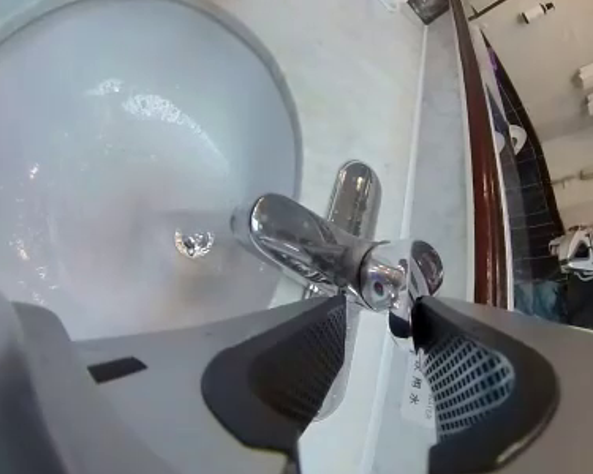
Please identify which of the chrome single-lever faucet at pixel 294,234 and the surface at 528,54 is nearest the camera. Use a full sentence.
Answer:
Of the chrome single-lever faucet at pixel 294,234 and the surface at 528,54, the camera is closer to the chrome single-lever faucet at pixel 294,234.
